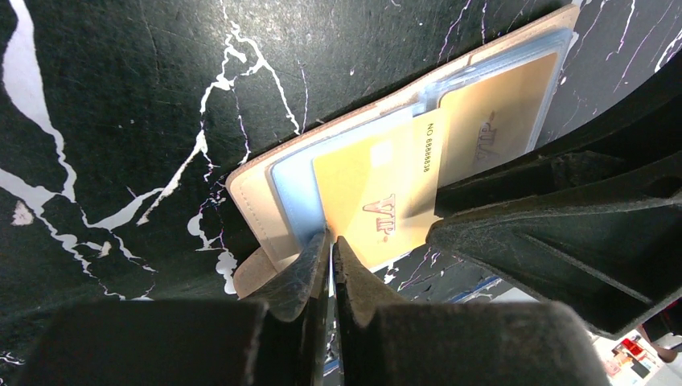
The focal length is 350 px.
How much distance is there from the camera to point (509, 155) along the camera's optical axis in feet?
0.577

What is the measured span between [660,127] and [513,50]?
6.0cm

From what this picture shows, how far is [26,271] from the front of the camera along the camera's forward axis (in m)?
0.099

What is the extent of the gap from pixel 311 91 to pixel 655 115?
0.412 feet

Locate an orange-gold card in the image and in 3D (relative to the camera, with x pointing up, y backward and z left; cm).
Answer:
(376, 199), at (-0.1, -14.8, -1.8)

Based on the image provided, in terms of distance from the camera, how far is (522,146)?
0.177m

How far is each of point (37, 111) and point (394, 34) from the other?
0.098 metres

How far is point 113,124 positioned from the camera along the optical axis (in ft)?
0.283

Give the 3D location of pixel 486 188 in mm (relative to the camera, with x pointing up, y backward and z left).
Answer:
(4, -159, -70)

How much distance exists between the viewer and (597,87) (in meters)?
0.206

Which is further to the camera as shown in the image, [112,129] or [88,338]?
[112,129]

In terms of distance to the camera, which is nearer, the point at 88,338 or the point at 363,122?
the point at 88,338

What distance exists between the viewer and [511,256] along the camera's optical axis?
14.3cm

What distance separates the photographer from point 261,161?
11.4 cm

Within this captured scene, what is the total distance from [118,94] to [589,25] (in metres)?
0.199

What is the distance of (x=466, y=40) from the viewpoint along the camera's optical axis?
12.9cm

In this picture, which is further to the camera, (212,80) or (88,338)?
(212,80)

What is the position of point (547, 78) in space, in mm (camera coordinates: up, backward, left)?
(53, -155, -96)
